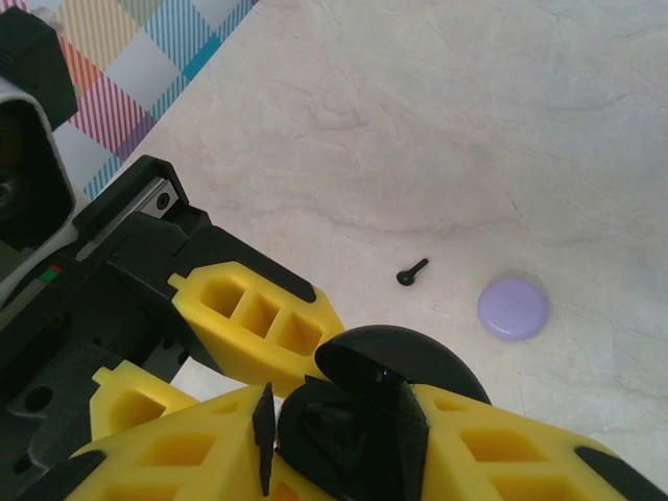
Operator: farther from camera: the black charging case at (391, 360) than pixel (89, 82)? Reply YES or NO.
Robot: NO
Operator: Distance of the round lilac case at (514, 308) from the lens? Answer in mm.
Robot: The depth is 311 millimetres.
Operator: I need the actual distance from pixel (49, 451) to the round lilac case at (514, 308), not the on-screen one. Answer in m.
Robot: Roughly 0.301 metres in a straight line.
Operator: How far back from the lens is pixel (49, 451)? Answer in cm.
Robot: Its depth is about 8.4 centimetres.
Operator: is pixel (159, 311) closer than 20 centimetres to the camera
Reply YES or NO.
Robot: YES
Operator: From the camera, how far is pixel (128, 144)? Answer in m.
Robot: 0.668 metres, roughly.
